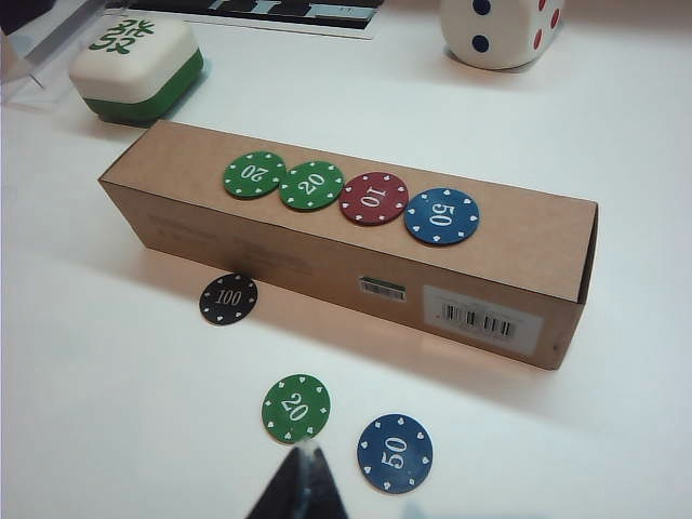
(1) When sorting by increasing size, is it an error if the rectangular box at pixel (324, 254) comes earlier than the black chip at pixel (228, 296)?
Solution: Yes
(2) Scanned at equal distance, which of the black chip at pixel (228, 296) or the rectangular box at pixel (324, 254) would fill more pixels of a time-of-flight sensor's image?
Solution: The rectangular box
